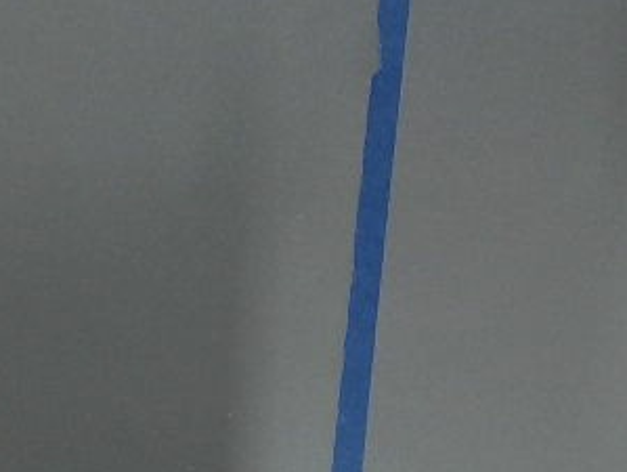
Question: Pixel (x=55, y=326) is how far from the camera?
A: 0.043 metres B: 0.321 metres C: 0.084 metres D: 0.164 metres
Answer: B

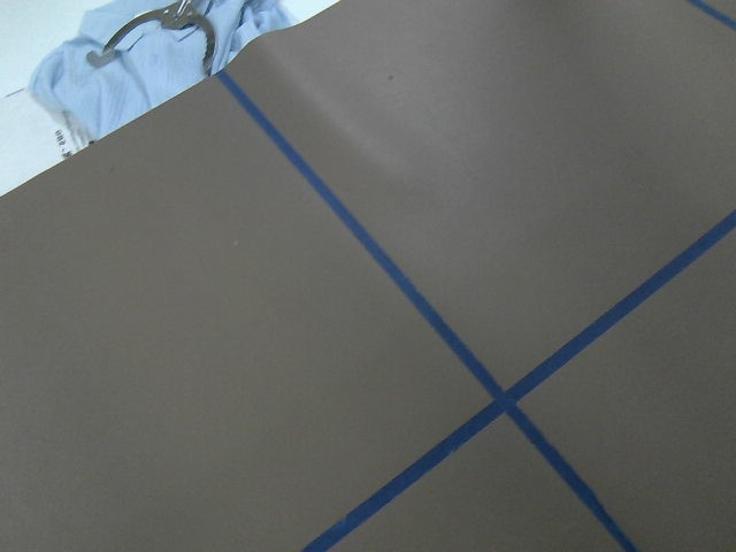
Question: Pixel (x=723, y=39) is how far from the camera?
A: 0.231 metres B: 0.114 metres C: 0.056 metres D: 0.471 metres
Answer: D

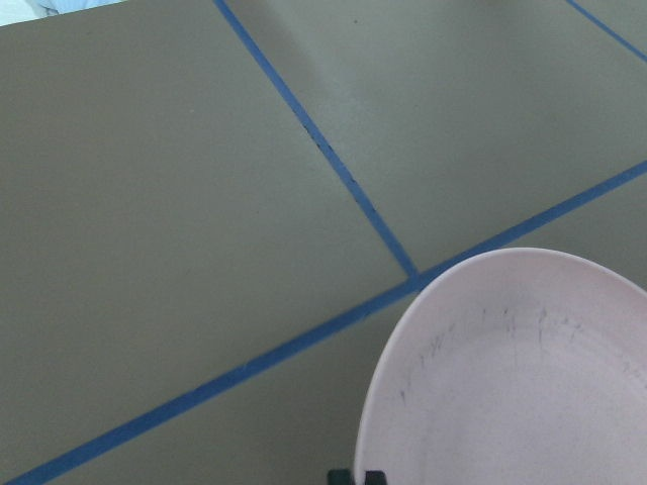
Question: Pixel (x=124, y=172) is how far from the camera?
A: 0.674 metres B: 0.364 metres
Answer: B

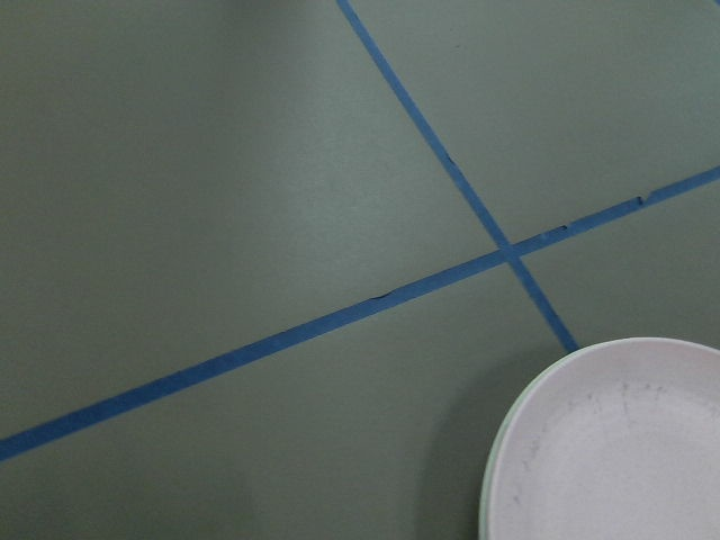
Question: Pixel (x=627, y=397) is how far from the camera?
A: 0.295 metres B: 0.188 metres
Answer: A

